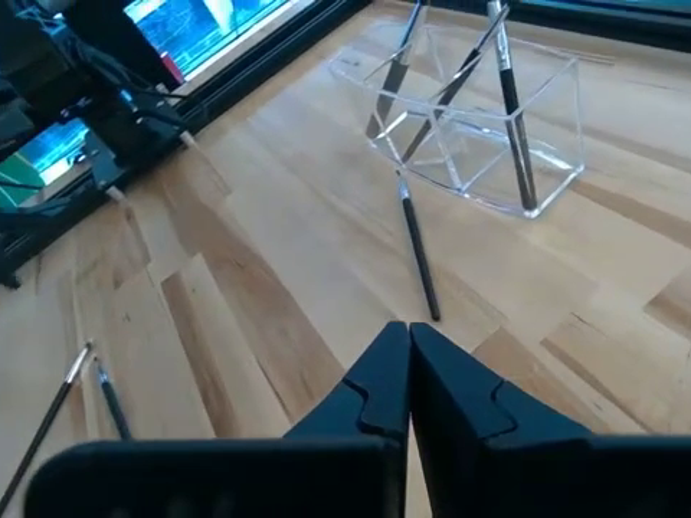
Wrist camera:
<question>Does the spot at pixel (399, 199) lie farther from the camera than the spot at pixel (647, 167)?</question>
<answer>yep</answer>
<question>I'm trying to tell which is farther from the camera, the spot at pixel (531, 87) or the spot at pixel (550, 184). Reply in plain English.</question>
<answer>The spot at pixel (531, 87) sits farther back.</answer>
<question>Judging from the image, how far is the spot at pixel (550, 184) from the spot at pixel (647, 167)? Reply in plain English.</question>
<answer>Roughly 55 millimeters in a straight line.</answer>
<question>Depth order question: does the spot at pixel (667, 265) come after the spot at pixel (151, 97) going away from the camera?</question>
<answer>nope</answer>
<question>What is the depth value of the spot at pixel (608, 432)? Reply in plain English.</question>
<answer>About 198 millimeters.</answer>
